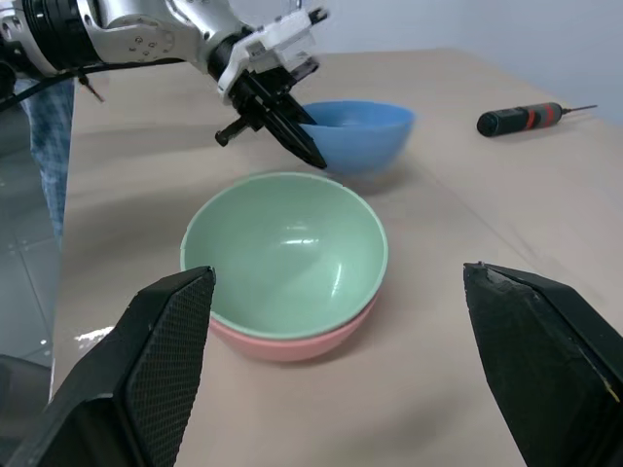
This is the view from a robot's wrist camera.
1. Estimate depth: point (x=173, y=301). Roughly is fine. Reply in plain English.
The camera is 74 millimetres from point (x=173, y=301).
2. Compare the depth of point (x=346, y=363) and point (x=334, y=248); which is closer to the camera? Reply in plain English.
Point (x=346, y=363) is the nearer one.
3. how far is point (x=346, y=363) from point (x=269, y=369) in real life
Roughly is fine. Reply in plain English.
Somewhere around 52 millimetres.
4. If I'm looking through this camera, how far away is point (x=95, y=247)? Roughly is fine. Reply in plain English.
I'd estimate 329 millimetres.
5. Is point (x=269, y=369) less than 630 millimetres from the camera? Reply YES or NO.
YES
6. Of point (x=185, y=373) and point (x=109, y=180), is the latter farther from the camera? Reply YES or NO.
YES
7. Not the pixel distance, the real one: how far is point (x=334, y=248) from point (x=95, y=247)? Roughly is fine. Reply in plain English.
~206 millimetres
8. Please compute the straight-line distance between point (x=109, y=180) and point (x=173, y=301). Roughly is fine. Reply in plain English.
Close to 380 millimetres.
